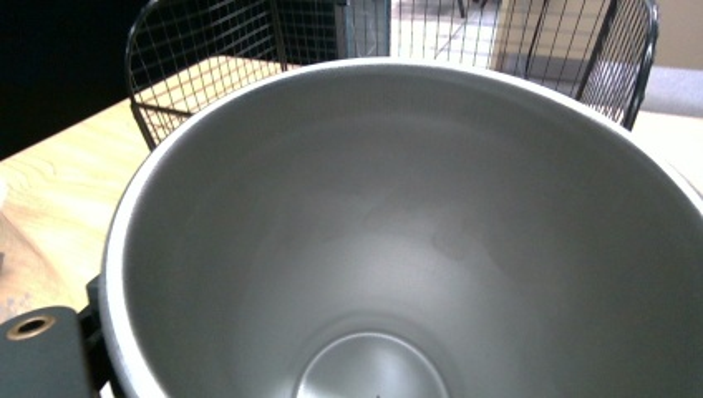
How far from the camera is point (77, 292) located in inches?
10.57

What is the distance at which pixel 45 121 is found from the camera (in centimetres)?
97.7

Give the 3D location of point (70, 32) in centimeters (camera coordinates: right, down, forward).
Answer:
(-77.4, -45.9, 98.7)

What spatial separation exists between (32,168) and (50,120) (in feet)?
2.512

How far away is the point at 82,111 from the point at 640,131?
1.306m

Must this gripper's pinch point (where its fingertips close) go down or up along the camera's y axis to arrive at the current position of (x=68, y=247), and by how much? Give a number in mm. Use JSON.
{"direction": "down", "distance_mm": 36}

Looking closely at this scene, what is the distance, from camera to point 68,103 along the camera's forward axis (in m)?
1.017

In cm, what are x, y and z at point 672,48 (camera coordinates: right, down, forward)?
(109.9, -51.2, 122.6)

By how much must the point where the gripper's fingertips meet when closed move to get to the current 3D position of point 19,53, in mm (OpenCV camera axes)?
(-838, -369, 785)

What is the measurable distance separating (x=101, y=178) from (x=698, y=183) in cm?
57.9

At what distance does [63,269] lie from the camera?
0.288 meters

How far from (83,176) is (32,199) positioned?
0.160ft

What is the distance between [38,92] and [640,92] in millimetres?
1262

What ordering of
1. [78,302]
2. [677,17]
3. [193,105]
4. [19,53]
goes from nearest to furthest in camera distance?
[78,302]
[193,105]
[19,53]
[677,17]

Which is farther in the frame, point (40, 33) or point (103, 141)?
point (40, 33)

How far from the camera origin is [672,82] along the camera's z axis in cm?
134.0

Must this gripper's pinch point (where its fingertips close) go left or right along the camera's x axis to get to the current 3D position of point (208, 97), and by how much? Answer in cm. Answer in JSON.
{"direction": "left", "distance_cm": 21.9}

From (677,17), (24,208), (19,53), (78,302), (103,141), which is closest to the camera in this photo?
(78,302)

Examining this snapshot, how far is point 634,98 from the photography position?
16.3 centimetres

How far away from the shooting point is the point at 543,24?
1.329 meters

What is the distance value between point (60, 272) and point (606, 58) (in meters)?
0.441

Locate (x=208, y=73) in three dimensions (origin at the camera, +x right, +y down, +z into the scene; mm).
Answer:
(-241, -211, 607)

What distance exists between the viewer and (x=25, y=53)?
0.908 meters

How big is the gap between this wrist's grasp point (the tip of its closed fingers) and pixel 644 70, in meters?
0.144

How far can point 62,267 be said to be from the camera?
28.9 centimetres

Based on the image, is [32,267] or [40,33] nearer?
[32,267]

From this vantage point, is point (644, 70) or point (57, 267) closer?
point (644, 70)
